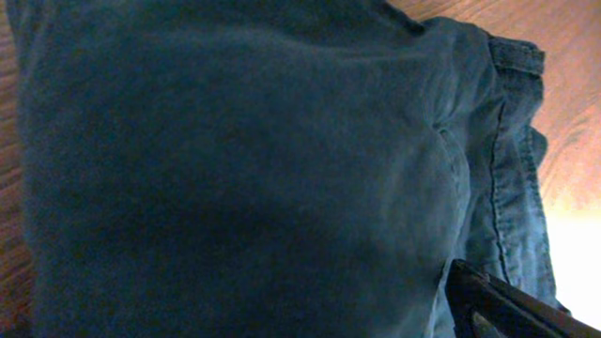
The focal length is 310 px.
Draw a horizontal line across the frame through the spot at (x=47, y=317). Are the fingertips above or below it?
above
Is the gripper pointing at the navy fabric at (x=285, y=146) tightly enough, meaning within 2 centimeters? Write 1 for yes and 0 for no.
0
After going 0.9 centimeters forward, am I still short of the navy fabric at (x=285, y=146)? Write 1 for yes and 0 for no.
1
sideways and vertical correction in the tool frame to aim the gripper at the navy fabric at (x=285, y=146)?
0.5 centimeters to the left, 3.5 centimeters up
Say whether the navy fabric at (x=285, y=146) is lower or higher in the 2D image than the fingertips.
higher
